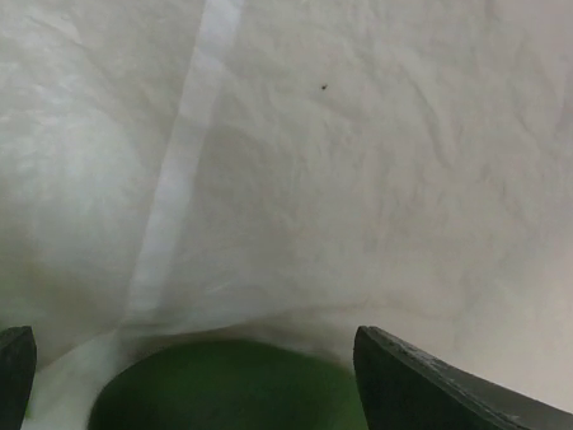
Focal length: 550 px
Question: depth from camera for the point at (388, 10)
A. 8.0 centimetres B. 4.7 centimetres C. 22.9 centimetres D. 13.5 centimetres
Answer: D

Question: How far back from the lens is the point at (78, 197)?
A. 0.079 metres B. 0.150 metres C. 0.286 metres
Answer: B

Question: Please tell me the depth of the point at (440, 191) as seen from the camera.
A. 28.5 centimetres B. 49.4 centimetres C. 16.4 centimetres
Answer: C

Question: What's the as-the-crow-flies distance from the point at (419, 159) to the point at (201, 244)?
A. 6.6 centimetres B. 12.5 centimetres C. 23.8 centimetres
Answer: A

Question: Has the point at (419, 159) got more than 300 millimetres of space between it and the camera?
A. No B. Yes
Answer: A

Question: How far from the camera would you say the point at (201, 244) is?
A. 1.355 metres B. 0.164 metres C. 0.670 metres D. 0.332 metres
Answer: B

